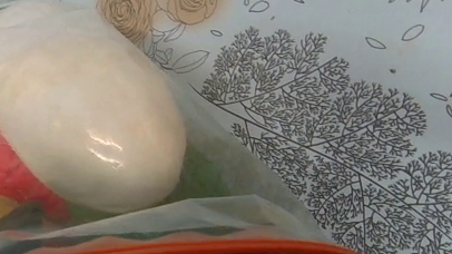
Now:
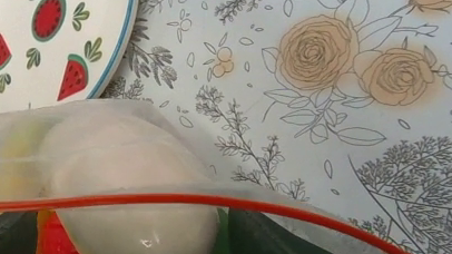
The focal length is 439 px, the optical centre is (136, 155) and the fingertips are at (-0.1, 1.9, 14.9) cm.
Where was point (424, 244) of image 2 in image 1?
[278, 128]
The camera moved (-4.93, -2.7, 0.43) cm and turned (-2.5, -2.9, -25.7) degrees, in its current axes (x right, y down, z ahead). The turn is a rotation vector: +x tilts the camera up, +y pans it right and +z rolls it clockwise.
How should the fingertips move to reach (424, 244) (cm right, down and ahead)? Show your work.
Match in image 1: (278, 128)
Lens distortion: small
Without the rotation = (278, 128) rotated by (2.5, 2.9, 25.7) degrees = (304, 179)
Disparity in x = 304 - 424 = -120 px
Pixels from centre = 304 - 136 = 168 px
Depth = (focal length * move right - pixels from centre * move ahead) / disparity = (439 * (-4.93) - 168 * 0.43) / (-120) = (-2164.27 - 72.24) / (-120) = -2236.51 / (-120) = 18.6 cm
Right of the camera ≈ 12.4 cm
Down from the camera ≈ 3.8 cm
Offset = (right, down, depth) - fingertips = (12.4, 3.8, 18.6) - (-0.1, 1.9, 14.9) = (12.5, 1.9, 3.7) cm
Is that point where the fingertips would close? no
